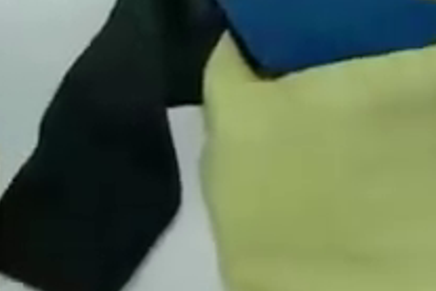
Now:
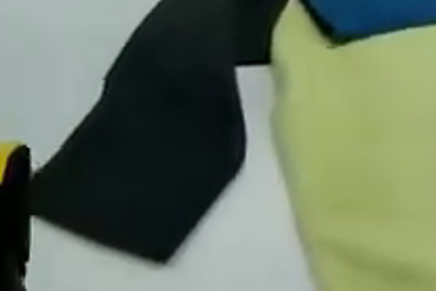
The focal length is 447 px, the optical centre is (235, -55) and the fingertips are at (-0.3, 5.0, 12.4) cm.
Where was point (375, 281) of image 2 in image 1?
out of view
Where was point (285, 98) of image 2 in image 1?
[214, 139]
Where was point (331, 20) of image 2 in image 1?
[264, 55]
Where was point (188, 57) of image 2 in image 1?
[120, 97]
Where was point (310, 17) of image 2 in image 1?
[242, 54]
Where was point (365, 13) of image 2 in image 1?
[303, 45]
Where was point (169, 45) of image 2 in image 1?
[102, 85]
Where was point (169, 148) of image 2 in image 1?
[110, 193]
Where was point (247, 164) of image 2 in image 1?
[181, 209]
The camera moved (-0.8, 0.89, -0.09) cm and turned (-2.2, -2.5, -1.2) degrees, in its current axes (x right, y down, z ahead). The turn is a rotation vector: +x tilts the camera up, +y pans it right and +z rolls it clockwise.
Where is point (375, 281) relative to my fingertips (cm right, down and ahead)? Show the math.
Same point in image 1: out of view, so can't triangulate
Estimated depth: about 18.4 cm
Right of the camera: about 7.6 cm
Down from the camera: about 18.3 cm
Offset = (right, down, depth) - fingertips = (7.6, 18.3, 18.4) - (-0.3, 5.0, 12.4) = (7.9, 13.3, 6.0) cm
Between the fingers? no
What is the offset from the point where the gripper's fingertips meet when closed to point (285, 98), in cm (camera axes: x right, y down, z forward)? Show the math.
Same point in image 1: (214, 139)
Lens distortion: too large to triangulate
Estimated depth: about 27.8 cm
Right of the camera: about 3.2 cm
Down from the camera: about 9.9 cm
Offset = (right, down, depth) - fingertips = (3.2, 9.9, 27.8) - (-0.3, 5.0, 12.4) = (3.5, 4.9, 15.4) cm
Between the fingers? no
